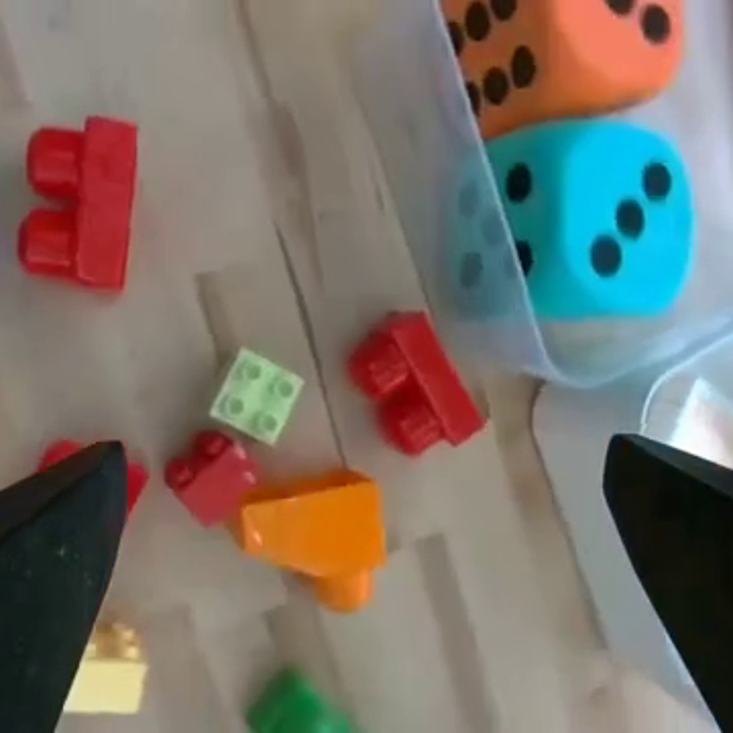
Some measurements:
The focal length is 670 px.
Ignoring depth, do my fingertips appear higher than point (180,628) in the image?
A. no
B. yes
B
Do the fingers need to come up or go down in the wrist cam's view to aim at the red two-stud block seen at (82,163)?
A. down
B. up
B
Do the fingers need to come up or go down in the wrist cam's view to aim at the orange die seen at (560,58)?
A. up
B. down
A
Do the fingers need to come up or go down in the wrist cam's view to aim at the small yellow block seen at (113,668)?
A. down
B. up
A
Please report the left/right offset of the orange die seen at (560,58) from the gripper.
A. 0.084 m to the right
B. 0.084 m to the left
A
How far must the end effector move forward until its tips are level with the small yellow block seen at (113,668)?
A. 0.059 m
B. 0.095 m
B
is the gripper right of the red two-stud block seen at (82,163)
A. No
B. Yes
B
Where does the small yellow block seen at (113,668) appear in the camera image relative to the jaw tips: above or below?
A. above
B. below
B
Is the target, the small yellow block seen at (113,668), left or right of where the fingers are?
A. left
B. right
A
